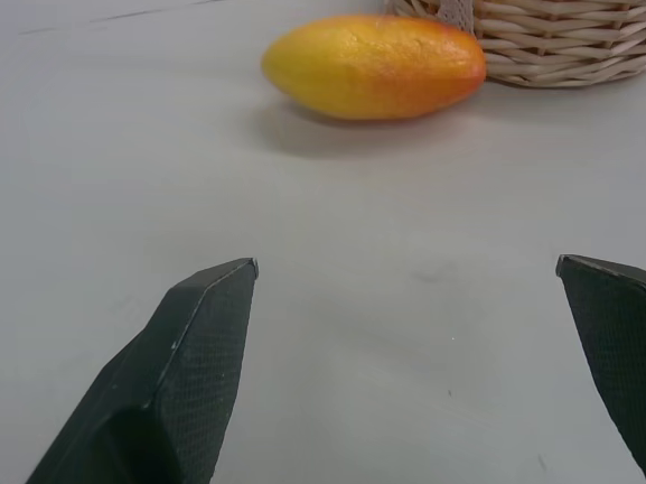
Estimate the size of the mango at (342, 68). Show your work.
Actual size ≈ 11.2 cm
Endpoints: (262, 68), (485, 68)
Size in pixels = 485 - 262 = 223 px
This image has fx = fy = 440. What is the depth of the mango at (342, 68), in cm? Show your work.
Distance from the camera = focal length × actual size / size in pixels = 440 × 11.2 / 223 = 22.1 cm
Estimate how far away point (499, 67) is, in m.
0.250
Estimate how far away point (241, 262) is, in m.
0.095
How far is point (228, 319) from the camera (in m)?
0.082
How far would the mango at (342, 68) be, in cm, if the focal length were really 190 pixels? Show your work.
Distance from the camera = focal length × actual size / size in pixels = 190 × 11.2 / 223 = 9.5 cm
